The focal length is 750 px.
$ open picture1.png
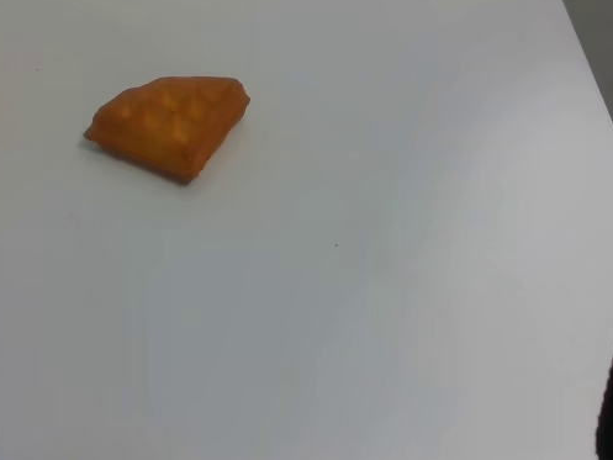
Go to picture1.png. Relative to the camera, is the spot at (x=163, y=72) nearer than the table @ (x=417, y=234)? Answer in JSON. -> {"answer": false}
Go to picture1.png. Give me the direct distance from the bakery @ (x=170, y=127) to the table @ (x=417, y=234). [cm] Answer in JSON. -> {"answer_cm": 17.5}
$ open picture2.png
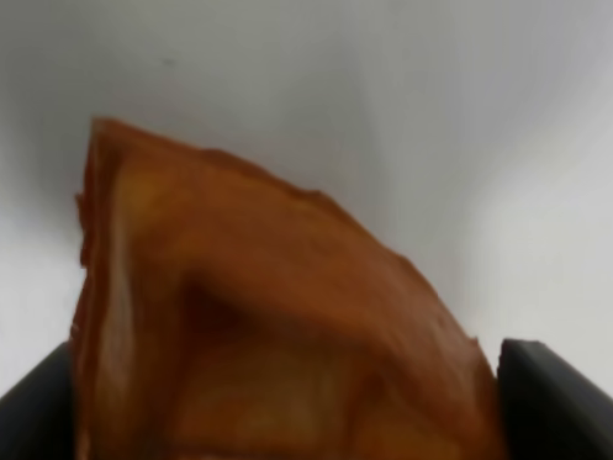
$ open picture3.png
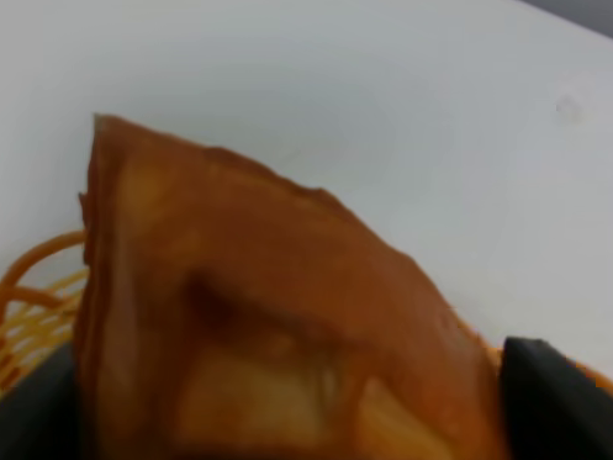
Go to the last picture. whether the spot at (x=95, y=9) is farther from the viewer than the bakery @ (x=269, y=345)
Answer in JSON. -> {"answer": true}
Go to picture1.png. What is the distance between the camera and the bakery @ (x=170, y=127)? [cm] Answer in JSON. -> {"answer_cm": 48.8}
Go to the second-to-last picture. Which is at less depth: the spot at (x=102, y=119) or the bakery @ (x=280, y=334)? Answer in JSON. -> {"answer": "bakery @ (x=280, y=334)"}
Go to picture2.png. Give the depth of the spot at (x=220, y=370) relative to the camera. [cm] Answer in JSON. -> {"answer_cm": 8.8}
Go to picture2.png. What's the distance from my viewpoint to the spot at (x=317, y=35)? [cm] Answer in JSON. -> {"answer_cm": 12.3}
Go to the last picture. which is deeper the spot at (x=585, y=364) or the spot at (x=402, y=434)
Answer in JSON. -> {"answer": "spot at (x=585, y=364)"}
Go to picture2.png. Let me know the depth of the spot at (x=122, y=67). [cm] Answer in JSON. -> {"answer_cm": 11.8}
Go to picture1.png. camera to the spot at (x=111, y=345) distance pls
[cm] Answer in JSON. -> {"answer_cm": 41.9}
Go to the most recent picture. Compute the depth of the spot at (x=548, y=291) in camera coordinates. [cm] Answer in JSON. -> {"answer_cm": 21.0}
